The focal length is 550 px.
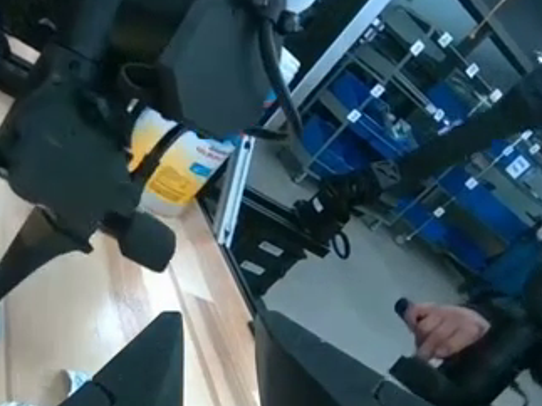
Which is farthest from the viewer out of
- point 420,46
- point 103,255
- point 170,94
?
point 420,46

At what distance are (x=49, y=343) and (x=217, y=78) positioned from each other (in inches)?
7.92

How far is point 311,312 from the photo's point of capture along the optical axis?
3044mm

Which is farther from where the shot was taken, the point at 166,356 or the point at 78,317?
the point at 78,317

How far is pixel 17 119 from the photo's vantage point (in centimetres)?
23.8

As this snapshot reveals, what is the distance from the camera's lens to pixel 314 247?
2.878ft

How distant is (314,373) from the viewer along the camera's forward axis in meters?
0.078

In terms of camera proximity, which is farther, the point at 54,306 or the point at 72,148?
the point at 54,306

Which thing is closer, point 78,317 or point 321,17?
point 78,317

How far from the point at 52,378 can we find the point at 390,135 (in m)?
4.764

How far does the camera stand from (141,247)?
0.323 metres

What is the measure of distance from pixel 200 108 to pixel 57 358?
0.188 meters

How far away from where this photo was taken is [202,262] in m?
0.574

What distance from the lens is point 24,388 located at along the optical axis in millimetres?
282

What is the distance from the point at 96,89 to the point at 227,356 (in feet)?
0.937

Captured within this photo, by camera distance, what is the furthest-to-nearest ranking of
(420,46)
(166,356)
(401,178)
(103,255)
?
(420,46), (401,178), (103,255), (166,356)

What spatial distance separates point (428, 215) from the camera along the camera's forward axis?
5468 mm

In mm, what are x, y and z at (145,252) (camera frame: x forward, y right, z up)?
(325, -77, -30)

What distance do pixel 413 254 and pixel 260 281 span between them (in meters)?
4.913

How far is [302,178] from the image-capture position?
15.908 feet

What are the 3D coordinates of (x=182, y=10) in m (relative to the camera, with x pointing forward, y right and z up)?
(0.231, -0.038, 0.081)

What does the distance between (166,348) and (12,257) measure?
0.811ft

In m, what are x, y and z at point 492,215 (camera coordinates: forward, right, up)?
(5.330, 1.961, -0.129)
